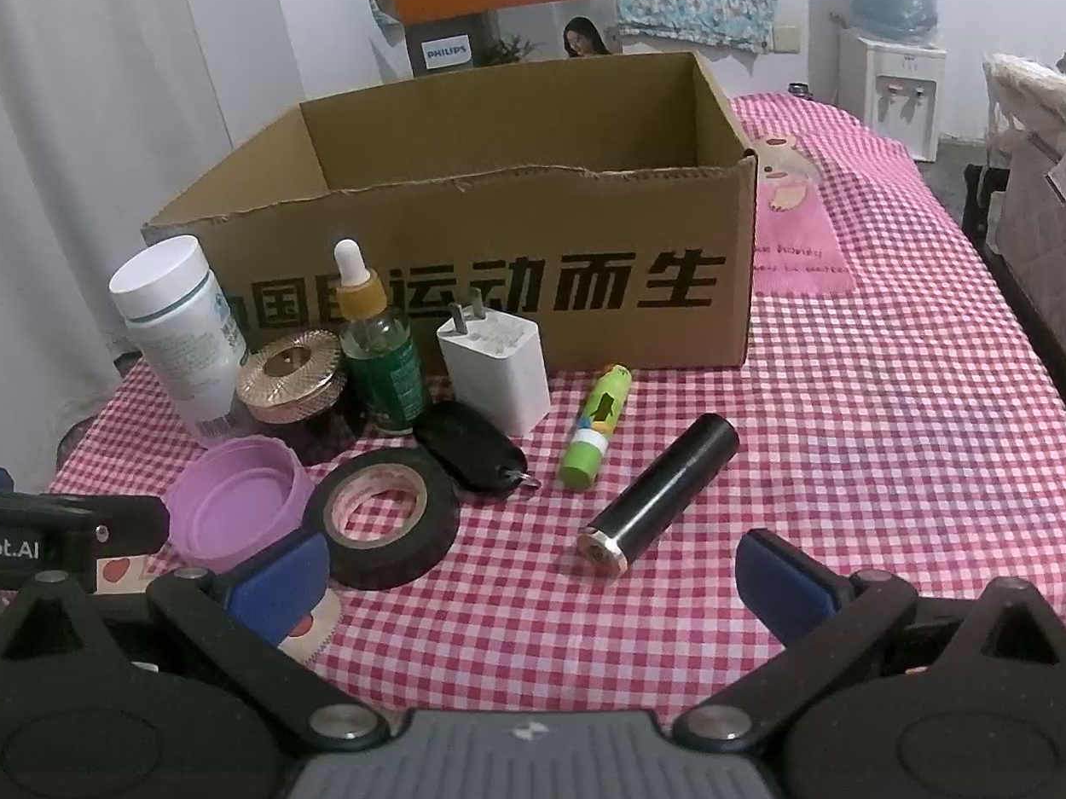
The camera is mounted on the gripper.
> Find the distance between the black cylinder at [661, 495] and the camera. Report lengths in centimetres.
24.2 centimetres
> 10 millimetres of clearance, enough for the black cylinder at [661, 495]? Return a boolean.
false
